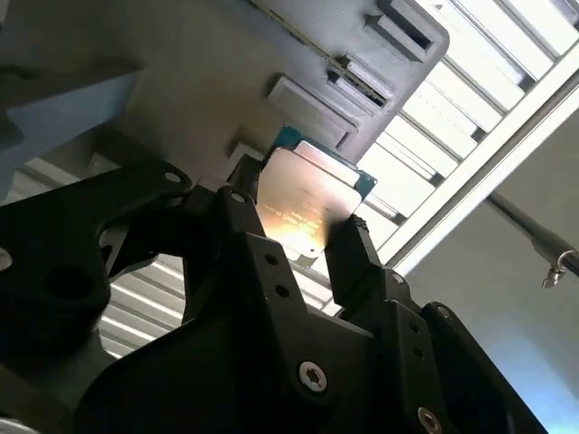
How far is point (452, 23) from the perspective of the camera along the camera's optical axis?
0.695 feet

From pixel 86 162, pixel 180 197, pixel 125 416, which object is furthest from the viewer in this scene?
pixel 86 162

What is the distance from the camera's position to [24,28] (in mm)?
201

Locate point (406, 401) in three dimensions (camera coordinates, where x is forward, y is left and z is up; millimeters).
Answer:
(67, -22, -35)

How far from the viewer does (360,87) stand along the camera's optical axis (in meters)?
0.20

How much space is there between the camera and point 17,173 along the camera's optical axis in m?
0.25

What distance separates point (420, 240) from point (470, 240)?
1144mm

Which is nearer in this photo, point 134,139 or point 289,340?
point 289,340

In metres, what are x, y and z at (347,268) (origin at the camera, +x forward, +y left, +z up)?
(0.137, -0.023, -0.020)

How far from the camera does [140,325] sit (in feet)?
1.04

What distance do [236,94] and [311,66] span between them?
0.05 metres

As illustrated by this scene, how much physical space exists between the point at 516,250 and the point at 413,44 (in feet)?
4.53

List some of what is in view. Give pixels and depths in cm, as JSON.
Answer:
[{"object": "bright glare", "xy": [506, 54], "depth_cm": 22.1}]

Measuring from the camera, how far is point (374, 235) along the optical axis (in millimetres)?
281

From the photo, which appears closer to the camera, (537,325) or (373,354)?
(373,354)

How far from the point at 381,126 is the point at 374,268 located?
0.438 feet

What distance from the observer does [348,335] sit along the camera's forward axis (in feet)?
0.28

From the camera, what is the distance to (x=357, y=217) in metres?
0.15
